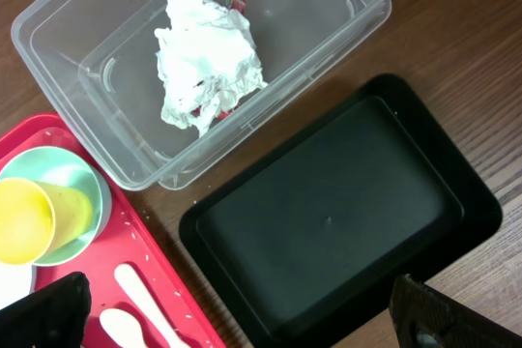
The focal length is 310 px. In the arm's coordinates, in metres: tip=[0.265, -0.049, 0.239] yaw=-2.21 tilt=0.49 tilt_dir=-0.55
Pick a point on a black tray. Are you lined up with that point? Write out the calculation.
Black tray: at (339, 222)
Going straight down, the gripper lands at: (252, 218)
Error right in the image ≈ 0.095 m
Error up in the image ≈ -0.003 m
Image right, in the arm's axes = (cos(yaw), sin(yaw)) = (cos(-2.21), sin(-2.21)) = (-0.597, -0.803)
Image up, in the arm's axes = (-sin(yaw), cos(yaw)) = (0.803, -0.597)
Move = error right × image right + error up × image up = 0.095 × (-0.597, -0.803) + (-0.003) × (0.803, -0.597) = (-0.059, -0.074) m
Target = tip + move = (0.265, -0.049) + (-0.059, -0.074) = (0.206, -0.123) m
Length of the move = √((-0.059)² + (-0.074)²) = 0.095 m
Lined up (within 0.02 m)? 0.095 ≥ 0.02, so no
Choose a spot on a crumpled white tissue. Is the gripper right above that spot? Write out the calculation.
Crumpled white tissue: at (206, 63)
Going straight down, the gripper lands at: (252, 218)
Error right in the image ≈ -0.046 m
Error up in the image ≈ 0.155 m
Image right, in the arm's axes = (cos(yaw), sin(yaw)) = (cos(-2.21), sin(-2.21)) = (-0.597, -0.803)
Image up, in the arm's axes = (-sin(yaw), cos(yaw)) = (0.803, -0.597)
Move = error right × image right + error up × image up = -0.046 × (-0.597, -0.803) + 0.155 × (0.803, -0.597) = (0.152, -0.056) m
Target = tip + move = (0.265, -0.049) + (0.152, -0.056) = (0.417, -0.105) m
Length of the move = √(0.152² + (-0.056)²) = 0.162 m
Lined up (within 0.02 m)? 0.162 ≥ 0.02, so no
